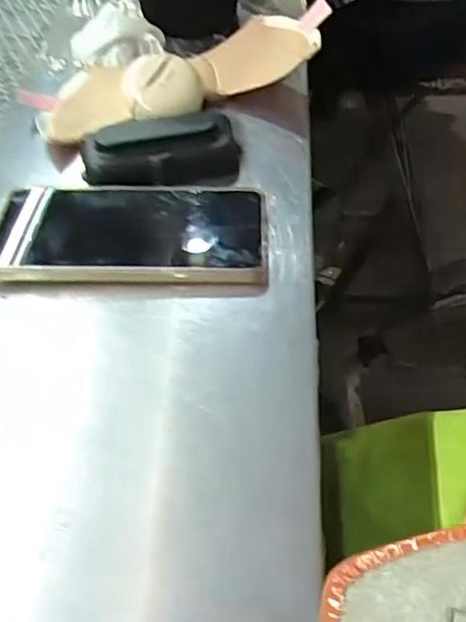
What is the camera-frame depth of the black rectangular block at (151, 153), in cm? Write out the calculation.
Edge pixels: (82, 172), (241, 150)
Physical size across the line of sight ≈ 10.8 cm
Size in pixels = √((241 − 82)² + (172 − 150)²) = 161 px
Focal length ≈ 550 px
Distance = focal length × physical size / size in pixels = 550 × 10.8 / 161 = 36.9 cm
